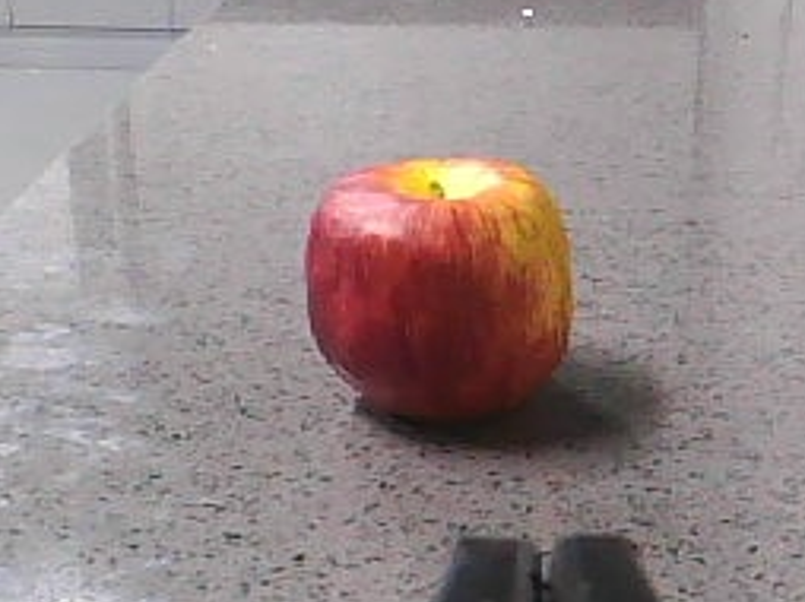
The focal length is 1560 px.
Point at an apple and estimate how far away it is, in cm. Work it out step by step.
Pixel: (435, 255)
Edge pixels: (309, 289), (572, 289)
Apparent size = 572 - 309 = 263 px
Real size ≈ 6.9 cm
Distance = focal length * real size / apparent size = 1560 * 6.9 / 263 = 40.9 cm
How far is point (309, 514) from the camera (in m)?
0.377
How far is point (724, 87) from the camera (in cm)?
75.7
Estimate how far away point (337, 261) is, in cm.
40.0
